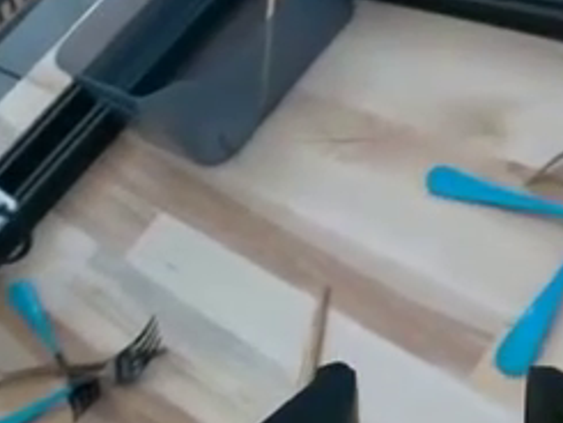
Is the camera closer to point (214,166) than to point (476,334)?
No
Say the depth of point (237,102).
Around 21.2 in.
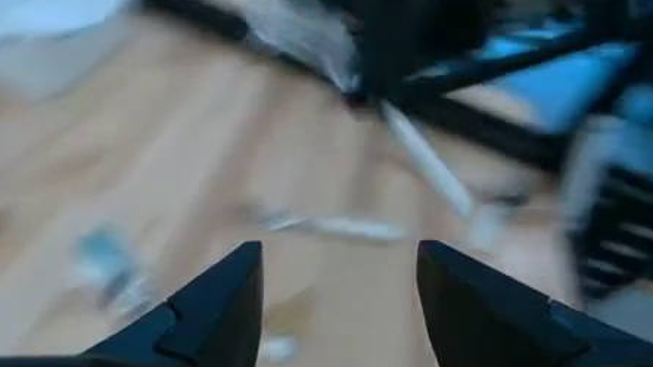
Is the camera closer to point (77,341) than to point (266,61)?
Yes
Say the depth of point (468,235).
Around 21.1 in.
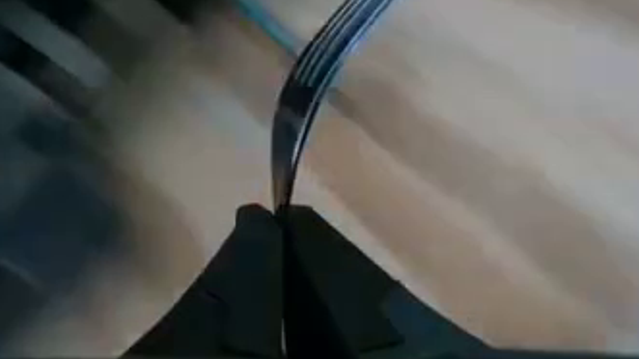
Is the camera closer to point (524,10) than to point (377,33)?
Yes
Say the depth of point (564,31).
Around 16.1 in.
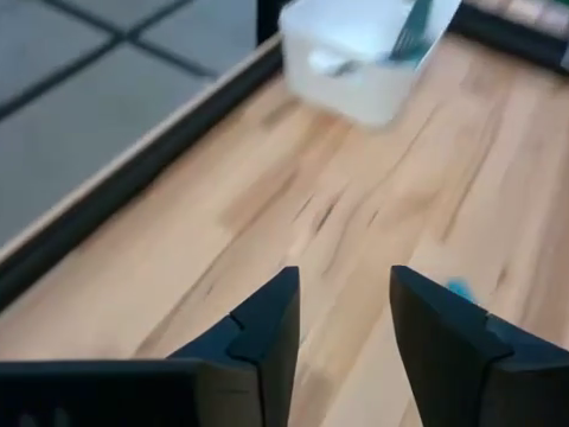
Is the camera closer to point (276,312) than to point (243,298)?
Yes
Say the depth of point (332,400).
Around 9.9 in.
